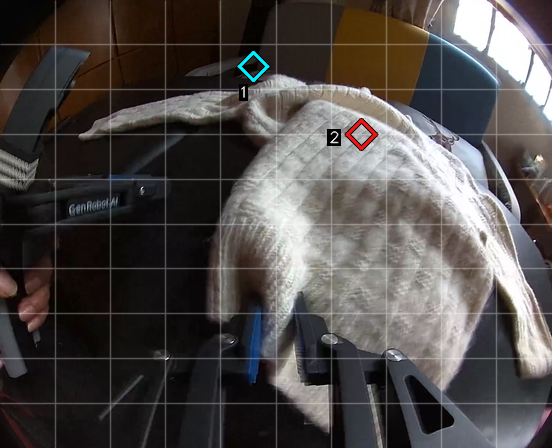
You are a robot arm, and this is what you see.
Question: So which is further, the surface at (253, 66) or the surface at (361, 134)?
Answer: the surface at (253, 66)

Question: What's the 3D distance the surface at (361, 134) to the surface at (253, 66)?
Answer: about 104.8 centimeters

